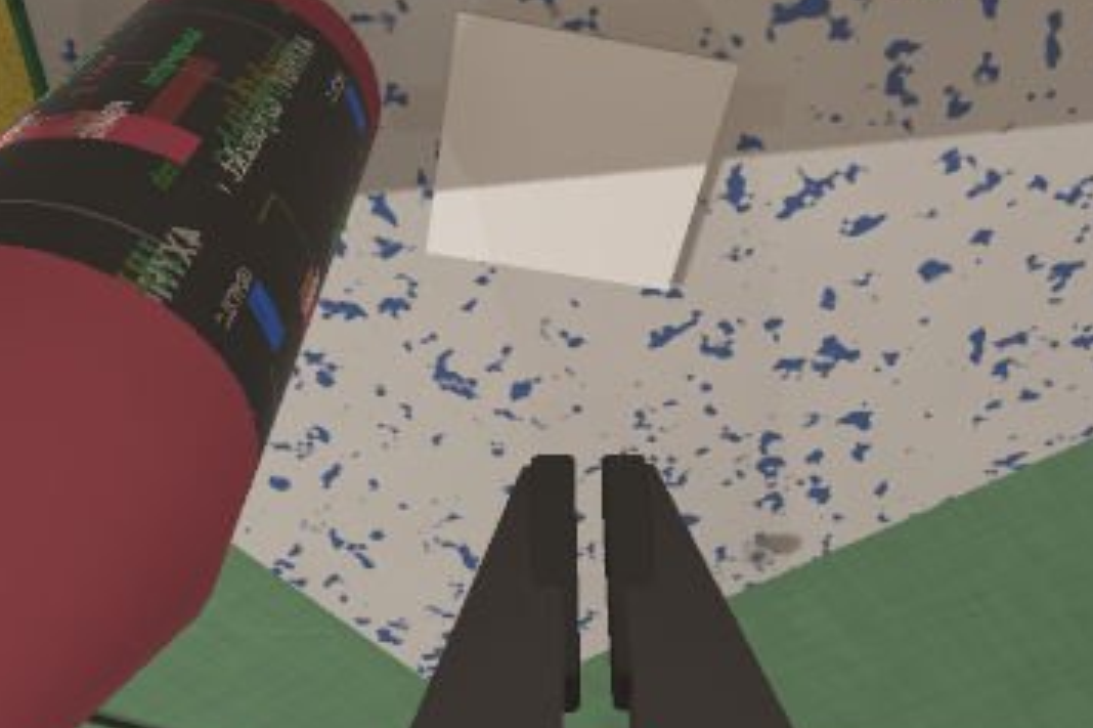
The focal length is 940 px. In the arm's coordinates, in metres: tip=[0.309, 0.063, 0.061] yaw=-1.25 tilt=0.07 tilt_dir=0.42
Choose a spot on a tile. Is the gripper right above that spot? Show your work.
Tile: at (572, 148)
Spot straight below the gripper: (576, 138)
Gap right in the image ≈ -0.001 m
Gap up in the image ≈ -0.003 m
Image right, in the arm's axes = (cos(yaw), sin(yaw)) = (cos(-1.25), sin(-1.25)) = (0.315, -0.949)
Image up, in the arm's axes = (-sin(yaw), cos(yaw)) = (0.949, 0.315)
Move = gap right × image right + gap up × image up = -0.001 × (0.315, -0.949) + (-0.003) × (0.949, 0.315) = (-0.003, 0.000) m
Target = tip + move = (0.309, 0.063) + (-0.003, 0.000) = (0.306, 0.063) m
Length of the move = √((-0.003)² + 0.000²) = 0.003 m
Lined up (within 0.02 m)? 0.003 < 0.02, so yes
